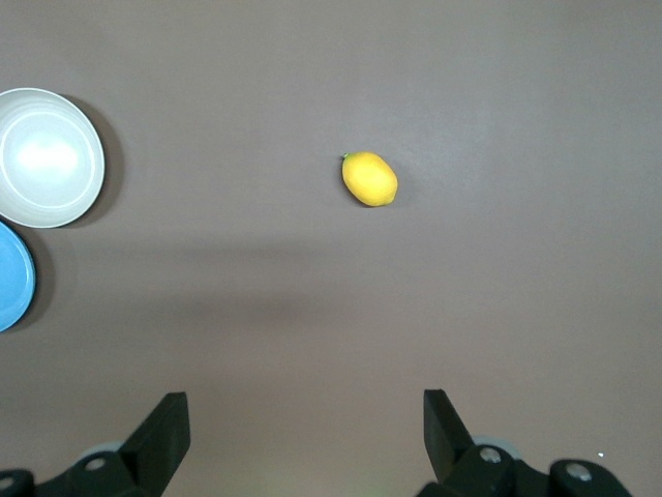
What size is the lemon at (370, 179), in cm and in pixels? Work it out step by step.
Real size ≈ 9.2 cm
Endpoints: (345, 154), (391, 200)
Size in pixels = √((391 - 345)² + (200 - 154)²) = 65 px
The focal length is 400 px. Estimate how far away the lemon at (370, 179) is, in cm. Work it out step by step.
Depth = focal length · real size / size in pixels = 400 · 9.2 / 65 = 56.6 cm
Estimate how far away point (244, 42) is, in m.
0.571
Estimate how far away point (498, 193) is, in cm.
59.7
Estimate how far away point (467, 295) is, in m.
0.619
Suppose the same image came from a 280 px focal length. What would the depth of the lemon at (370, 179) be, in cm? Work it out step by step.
Depth = focal length · real size / size in pixels = 280 · 9.2 / 65 = 39.6 cm
